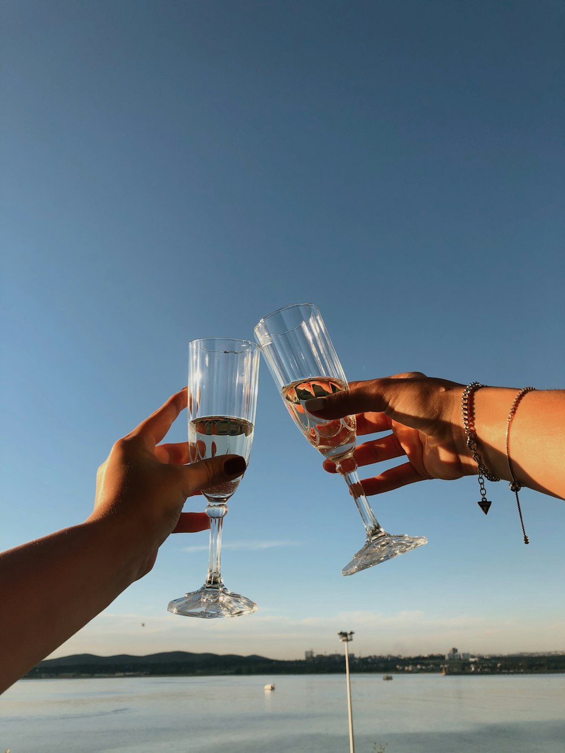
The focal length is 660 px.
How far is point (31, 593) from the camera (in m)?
0.327
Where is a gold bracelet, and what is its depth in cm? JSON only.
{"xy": [514, 482], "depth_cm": 50.0}
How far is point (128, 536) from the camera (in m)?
0.387
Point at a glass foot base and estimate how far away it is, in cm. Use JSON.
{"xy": [212, 604], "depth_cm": 44.6}
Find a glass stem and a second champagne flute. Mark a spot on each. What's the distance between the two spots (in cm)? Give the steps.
Glass stem: at (214, 544), depth ≈ 48.6 cm
Second champagne flute: at (220, 436), depth ≈ 48.5 cm
Offset in the image plane ≈ 7.9 cm
Depth offset = 48.6 − 48.5 = 0.1 cm
Total distance = √(offset in the image plane² + depth offset²) = √(7.9² + 0.1²) = 7.9 cm
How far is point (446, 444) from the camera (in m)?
0.545
